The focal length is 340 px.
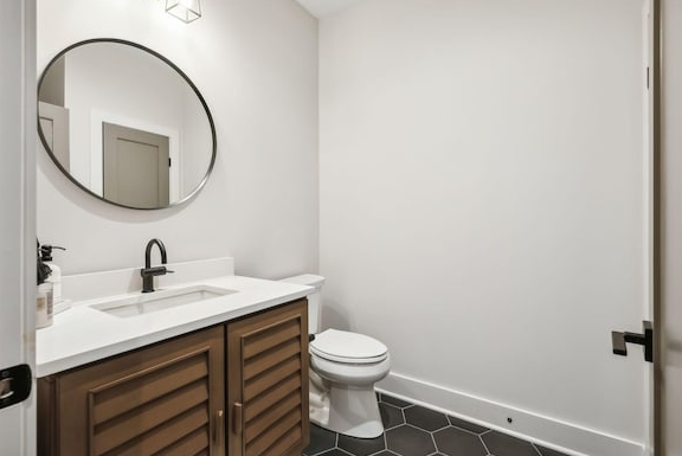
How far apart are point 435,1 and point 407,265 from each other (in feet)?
5.29

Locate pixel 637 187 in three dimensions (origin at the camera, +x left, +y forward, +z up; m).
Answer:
(-1.33, 1.52, 0.18)

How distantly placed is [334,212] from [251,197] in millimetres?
676

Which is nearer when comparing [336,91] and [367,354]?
[367,354]

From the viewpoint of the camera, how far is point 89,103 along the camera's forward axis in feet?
4.36

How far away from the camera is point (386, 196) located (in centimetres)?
221

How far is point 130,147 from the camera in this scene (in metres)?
1.46

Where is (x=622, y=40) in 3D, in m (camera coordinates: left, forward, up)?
(-1.28, 1.53, 0.85)

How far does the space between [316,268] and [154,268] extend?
1253 mm

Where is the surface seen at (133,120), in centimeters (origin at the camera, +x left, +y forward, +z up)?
(92, 147, 48)

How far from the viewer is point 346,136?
93.7 inches

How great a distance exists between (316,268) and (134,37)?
171cm

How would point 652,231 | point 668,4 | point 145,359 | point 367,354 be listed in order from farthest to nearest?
point 367,354
point 145,359
point 652,231
point 668,4

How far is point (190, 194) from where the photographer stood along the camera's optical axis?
5.42 ft

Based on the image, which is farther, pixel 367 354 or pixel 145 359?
pixel 367 354

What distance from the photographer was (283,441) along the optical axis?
4.43 ft

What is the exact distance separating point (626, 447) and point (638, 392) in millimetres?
257

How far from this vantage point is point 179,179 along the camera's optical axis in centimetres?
162

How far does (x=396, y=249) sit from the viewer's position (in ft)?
7.16

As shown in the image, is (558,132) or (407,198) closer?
(558,132)

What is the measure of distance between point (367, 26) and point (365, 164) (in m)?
0.93

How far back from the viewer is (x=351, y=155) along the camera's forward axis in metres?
2.36

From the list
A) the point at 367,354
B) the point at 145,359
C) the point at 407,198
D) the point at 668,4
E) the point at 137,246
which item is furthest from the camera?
the point at 407,198
